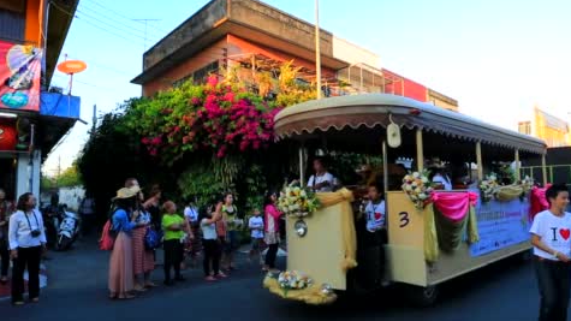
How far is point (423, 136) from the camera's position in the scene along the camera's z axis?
25.3ft

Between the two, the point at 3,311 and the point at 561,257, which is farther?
the point at 3,311

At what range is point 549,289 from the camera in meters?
4.14

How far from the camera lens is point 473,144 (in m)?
8.66

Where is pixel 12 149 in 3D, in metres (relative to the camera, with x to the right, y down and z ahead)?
(-6.83, -0.27, 10.62)

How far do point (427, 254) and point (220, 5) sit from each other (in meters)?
15.5

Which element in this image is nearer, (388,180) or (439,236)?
(439,236)

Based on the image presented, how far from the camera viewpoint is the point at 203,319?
18.1ft

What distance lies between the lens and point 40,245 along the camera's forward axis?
6.55 m

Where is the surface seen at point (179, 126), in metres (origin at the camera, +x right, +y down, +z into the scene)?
(-3.13, -1.00, 12.55)

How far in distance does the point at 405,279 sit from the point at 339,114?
232cm

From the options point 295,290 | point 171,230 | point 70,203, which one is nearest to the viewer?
point 295,290

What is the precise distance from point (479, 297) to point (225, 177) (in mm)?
7933

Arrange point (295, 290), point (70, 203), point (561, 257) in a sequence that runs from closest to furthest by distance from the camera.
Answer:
point (561, 257)
point (295, 290)
point (70, 203)

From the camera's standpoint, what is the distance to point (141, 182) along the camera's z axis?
49.4ft

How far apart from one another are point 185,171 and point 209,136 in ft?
6.64

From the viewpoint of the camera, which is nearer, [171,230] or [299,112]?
[299,112]

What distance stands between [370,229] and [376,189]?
590 millimetres

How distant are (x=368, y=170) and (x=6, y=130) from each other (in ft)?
29.4

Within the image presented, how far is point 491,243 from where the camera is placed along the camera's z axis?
24.0ft

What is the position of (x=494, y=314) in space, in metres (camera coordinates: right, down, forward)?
(2.70, 1.98, 5.39)

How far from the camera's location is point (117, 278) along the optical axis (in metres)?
6.78

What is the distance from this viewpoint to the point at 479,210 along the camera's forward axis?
6.90 meters
